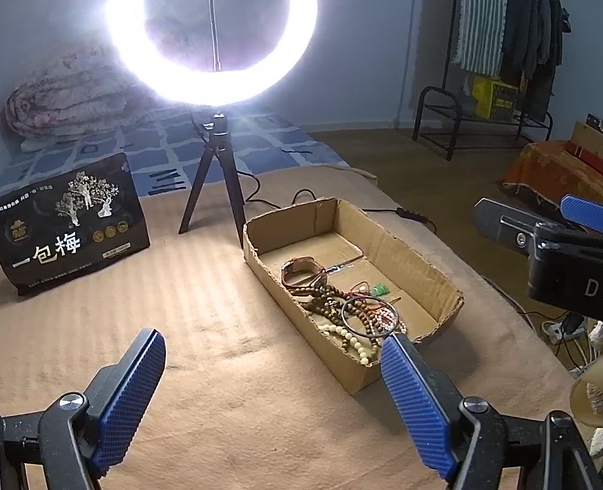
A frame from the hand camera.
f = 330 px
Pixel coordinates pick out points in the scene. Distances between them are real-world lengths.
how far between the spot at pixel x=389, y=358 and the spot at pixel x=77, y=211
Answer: Roughly 45.2 centimetres in a straight line.
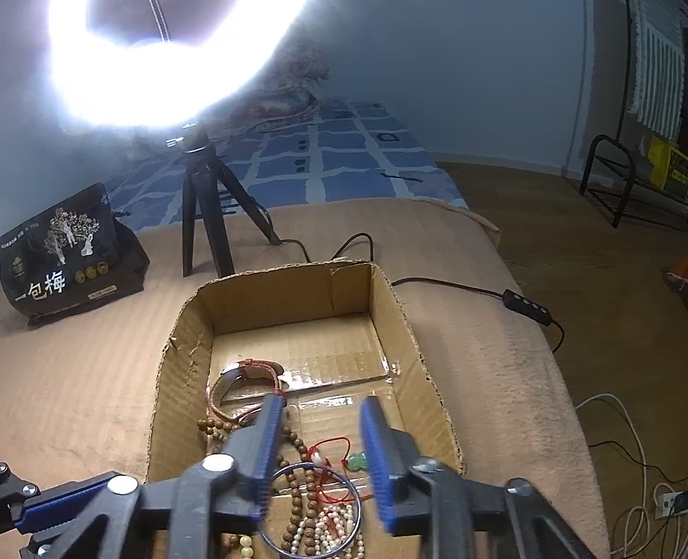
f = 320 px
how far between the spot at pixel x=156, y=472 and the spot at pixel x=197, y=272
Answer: Roughly 28.5 centimetres in a straight line.
